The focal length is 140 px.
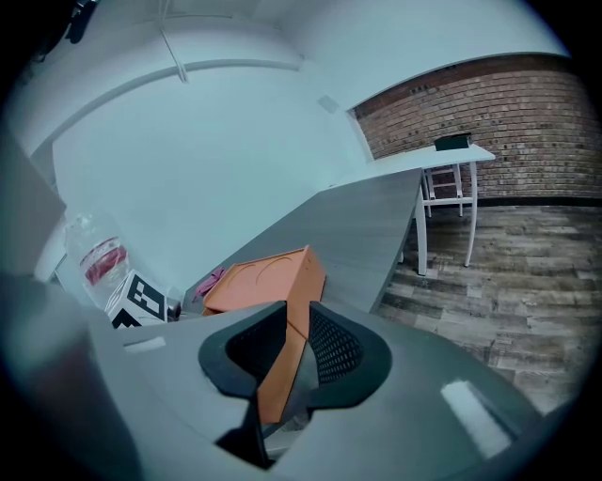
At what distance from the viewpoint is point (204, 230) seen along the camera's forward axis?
0.686m

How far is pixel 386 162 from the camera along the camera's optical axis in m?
0.931

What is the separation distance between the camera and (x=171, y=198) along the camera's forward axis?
57.2 centimetres

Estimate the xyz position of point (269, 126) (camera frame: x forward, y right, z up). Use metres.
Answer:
(0.852, -0.217, 0.767)

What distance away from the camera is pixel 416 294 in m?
0.714

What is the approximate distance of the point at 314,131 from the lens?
108.3cm

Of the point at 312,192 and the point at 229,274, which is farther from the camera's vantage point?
the point at 312,192

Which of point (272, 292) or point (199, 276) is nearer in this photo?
point (272, 292)

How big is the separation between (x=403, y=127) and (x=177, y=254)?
6.542ft

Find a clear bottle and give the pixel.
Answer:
[93, 257]

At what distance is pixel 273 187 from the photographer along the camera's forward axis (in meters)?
0.904

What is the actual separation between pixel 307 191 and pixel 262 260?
854 millimetres

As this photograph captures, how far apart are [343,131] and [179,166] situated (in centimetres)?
144.6

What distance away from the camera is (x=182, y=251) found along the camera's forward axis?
62.1cm

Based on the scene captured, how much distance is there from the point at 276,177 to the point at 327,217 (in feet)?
1.784

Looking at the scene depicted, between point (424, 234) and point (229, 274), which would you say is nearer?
point (229, 274)

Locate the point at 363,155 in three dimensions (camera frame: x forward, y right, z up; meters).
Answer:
(1.284, 0.648, 0.817)

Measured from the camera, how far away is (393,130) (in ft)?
3.447
